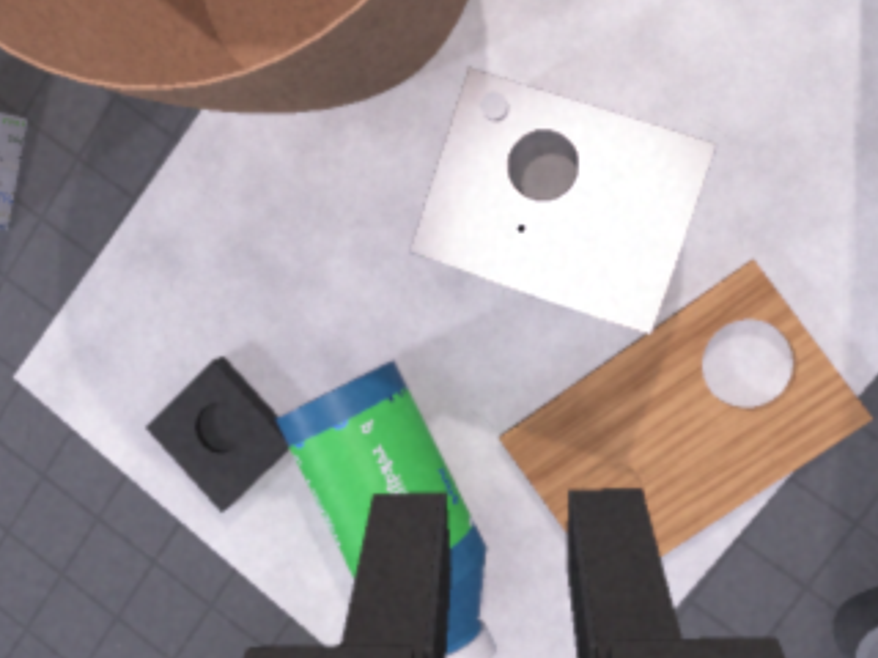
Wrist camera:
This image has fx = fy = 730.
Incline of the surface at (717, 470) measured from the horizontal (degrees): 0
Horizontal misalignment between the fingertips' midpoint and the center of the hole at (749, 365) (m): 0.096
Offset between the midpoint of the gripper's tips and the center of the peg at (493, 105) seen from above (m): 0.114
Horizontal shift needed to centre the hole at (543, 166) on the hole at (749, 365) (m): 0.137
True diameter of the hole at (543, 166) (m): 0.032
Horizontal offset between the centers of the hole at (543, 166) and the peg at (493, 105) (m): 0.032
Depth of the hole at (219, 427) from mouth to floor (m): 0.005
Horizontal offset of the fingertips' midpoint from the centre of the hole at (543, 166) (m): 0.087
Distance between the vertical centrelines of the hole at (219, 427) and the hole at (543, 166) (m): 0.224
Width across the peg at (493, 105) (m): 0.011
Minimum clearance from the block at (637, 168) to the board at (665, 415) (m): 0.009
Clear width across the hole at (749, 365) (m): 0.046
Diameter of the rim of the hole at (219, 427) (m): 0.028
